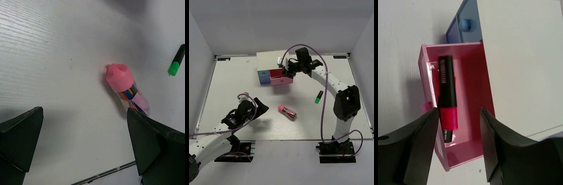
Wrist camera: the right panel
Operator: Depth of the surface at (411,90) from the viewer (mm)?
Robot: 308 mm from the camera.
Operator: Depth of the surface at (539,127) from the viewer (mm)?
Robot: 224 mm from the camera.
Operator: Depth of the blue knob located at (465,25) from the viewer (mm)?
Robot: 230 mm from the camera.
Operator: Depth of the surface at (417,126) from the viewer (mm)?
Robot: 93 mm from the camera.
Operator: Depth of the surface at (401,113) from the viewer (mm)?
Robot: 296 mm from the camera.
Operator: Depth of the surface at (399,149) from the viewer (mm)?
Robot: 60 mm from the camera.
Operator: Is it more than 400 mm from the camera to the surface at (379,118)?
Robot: nope
